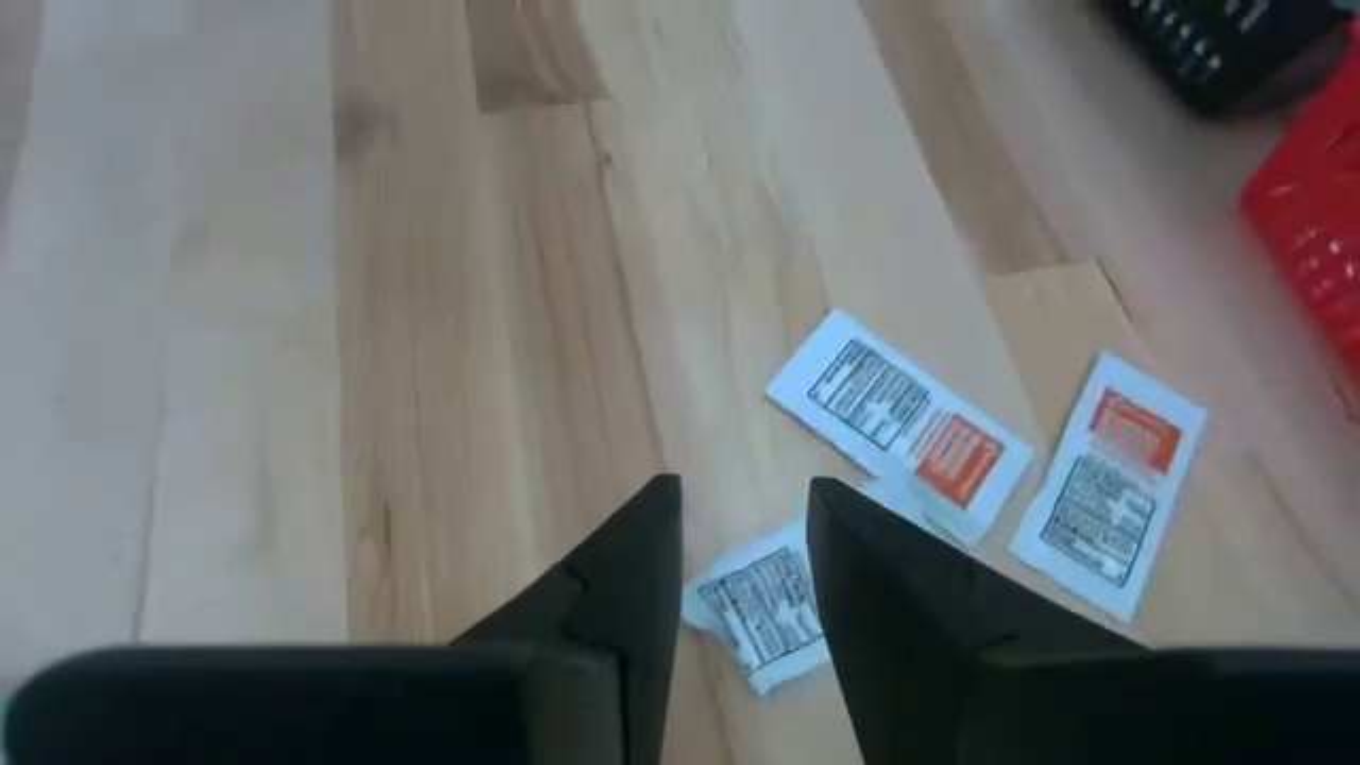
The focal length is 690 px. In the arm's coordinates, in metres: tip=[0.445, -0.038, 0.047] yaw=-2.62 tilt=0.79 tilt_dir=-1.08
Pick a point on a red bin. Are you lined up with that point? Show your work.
Red bin: pixel (1301, 198)
Where the gripper would land if lowered vertically: (718, 564)
Gap right in the image ~ 0.158 m
Gap up in the image ~ 0.094 m
Image right, in the arm's axes = (cos(yaw), sin(yaw)) = (cos(-2.62), sin(-2.62)) = (-0.867, -0.498)
Image up, in the arm's axes = (-sin(yaw), cos(yaw)) = (0.498, -0.867)
Move = gap right * image right + gap up * image up = 0.158 * (-0.867, -0.498) + 0.094 * (0.498, -0.867) = (-0.090, -0.160) m
New position = tip + move = (0.445, -0.038) + (-0.090, -0.160) = (0.355, -0.198) m
Distance to move = sqrt((-0.090)**2 + (-0.160)**2) = 0.184 m
Lined up (within 0.02 m)? 0.184 >= 0.02, so no
